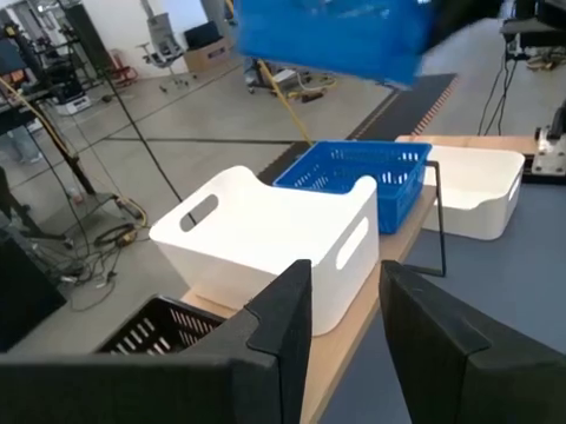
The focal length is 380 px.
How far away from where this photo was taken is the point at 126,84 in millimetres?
6081

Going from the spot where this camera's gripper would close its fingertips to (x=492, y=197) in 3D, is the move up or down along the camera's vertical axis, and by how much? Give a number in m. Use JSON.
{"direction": "up", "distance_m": 0.041}

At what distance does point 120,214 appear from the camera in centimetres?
295.0

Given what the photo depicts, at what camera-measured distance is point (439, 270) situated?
524mm

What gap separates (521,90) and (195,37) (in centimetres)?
443.6

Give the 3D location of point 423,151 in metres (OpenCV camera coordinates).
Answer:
(0.161, -0.069, 0.426)

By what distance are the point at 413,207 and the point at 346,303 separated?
0.160m

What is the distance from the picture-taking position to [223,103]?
4.620 meters

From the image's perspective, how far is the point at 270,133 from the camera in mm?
3405

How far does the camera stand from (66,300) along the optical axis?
89.91 inches

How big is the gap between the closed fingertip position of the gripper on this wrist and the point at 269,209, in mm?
332

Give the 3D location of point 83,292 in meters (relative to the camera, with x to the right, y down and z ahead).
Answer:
(-1.161, 0.472, 2.304)

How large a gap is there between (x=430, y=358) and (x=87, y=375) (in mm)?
59

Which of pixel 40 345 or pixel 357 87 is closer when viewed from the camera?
pixel 40 345

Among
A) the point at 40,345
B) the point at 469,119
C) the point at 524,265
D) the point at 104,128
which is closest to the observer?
the point at 524,265

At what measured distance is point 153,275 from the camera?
2.250 meters

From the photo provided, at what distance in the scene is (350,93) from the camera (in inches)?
145.53

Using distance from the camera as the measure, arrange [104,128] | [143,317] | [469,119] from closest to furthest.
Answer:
[143,317] < [469,119] < [104,128]

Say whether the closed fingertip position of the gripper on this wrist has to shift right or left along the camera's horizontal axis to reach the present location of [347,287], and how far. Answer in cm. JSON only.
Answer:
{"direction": "right", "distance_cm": 3.6}

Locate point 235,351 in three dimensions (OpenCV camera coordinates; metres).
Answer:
(-0.007, 0.022, 0.061)

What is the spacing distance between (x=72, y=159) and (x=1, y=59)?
0.749 m

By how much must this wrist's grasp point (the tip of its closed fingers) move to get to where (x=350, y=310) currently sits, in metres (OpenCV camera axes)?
(0.041, 0.066, 0.223)

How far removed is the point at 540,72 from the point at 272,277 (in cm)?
370.4

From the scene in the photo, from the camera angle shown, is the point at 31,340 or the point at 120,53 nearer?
the point at 31,340

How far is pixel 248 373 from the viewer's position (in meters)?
0.046

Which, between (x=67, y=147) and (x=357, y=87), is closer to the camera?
(x=67, y=147)
